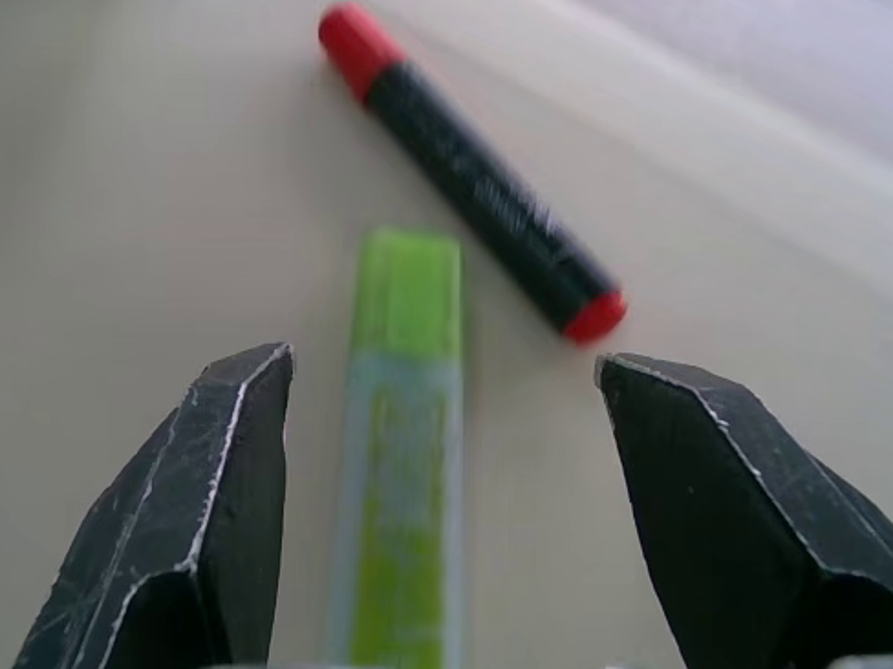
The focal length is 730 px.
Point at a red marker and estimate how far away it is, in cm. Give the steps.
Pixel: (474, 191)
Opposite edges: (441, 196), (491, 150)
Size in the image = √((491 - 441)² + (196 - 150)²) = 68 px
Real size ≈ 1.7 cm
Distance from the camera = focal length × real size / size in the image = 730 × 1.7 / 68 = 18.2 cm
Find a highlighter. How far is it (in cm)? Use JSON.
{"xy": [405, 456], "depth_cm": 14.5}
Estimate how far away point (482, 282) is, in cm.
17.6
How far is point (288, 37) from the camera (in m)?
0.208
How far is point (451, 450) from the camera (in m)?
0.148
